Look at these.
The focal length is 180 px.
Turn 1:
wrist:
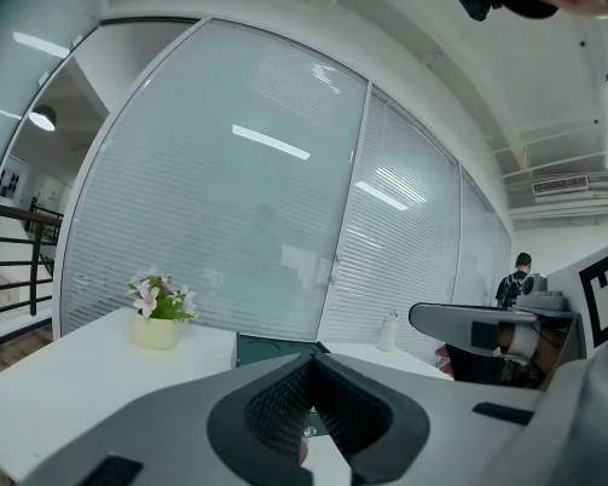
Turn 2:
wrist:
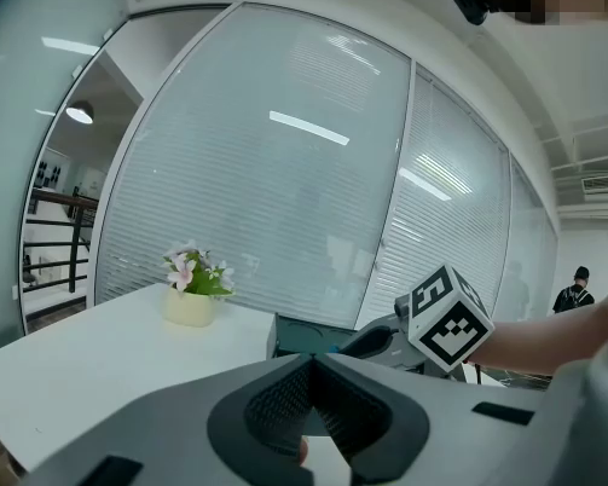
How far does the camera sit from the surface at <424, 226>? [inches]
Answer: 29.8 inches
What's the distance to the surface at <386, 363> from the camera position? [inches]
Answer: 6.4 inches
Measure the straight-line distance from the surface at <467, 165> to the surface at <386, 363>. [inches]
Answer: 50.3 inches
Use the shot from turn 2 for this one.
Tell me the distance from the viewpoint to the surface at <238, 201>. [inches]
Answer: 25.2 inches
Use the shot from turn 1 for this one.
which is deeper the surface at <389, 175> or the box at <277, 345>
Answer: The surface at <389, 175>
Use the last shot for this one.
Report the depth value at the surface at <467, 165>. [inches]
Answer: 32.8 inches
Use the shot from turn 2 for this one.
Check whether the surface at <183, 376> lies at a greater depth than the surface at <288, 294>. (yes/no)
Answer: No
